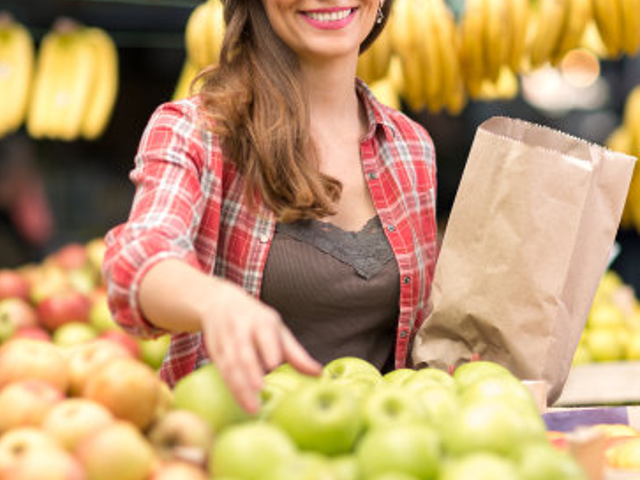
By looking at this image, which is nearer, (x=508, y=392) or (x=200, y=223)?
(x=508, y=392)

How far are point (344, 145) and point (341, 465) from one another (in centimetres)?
119

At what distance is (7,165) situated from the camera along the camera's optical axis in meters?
6.01

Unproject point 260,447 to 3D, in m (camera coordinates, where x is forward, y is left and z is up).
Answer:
(1.47, 0.08, -0.28)

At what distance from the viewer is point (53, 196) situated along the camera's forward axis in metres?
7.31

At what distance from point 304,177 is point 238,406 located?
772 mm

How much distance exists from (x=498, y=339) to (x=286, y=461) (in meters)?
1.03

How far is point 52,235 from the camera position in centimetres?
695

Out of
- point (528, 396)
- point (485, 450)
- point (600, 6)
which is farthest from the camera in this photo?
point (600, 6)

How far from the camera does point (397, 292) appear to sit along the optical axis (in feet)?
8.08

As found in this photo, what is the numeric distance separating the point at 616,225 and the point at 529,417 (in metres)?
0.81

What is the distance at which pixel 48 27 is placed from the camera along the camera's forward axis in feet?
23.5

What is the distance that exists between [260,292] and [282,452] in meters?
0.90

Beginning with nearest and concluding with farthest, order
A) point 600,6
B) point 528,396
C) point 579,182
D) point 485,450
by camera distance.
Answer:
point 485,450, point 528,396, point 579,182, point 600,6

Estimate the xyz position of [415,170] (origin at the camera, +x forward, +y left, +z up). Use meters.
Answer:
(2.63, -0.23, 0.17)

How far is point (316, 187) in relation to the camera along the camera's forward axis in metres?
2.34

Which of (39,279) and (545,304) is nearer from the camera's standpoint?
(545,304)

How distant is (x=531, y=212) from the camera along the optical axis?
233 centimetres

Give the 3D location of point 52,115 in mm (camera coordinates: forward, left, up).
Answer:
(4531, 1101, 510)

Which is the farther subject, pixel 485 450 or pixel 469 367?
pixel 469 367

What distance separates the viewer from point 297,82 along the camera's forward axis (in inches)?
96.5

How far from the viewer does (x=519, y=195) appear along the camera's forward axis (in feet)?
7.67

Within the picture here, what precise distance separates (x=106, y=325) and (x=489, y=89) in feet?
5.58
